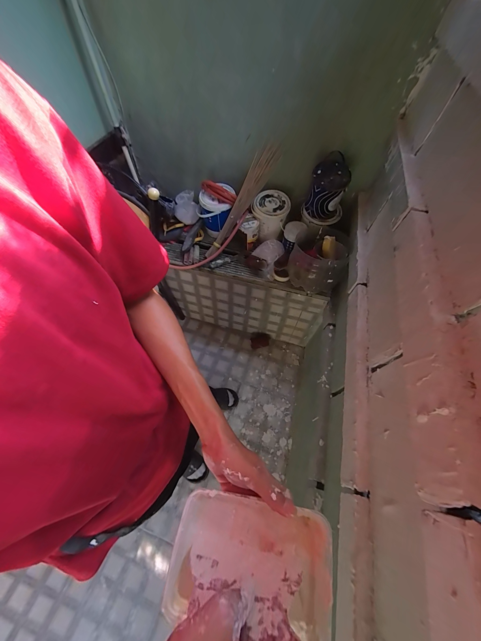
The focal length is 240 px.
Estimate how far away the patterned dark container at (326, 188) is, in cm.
103.3
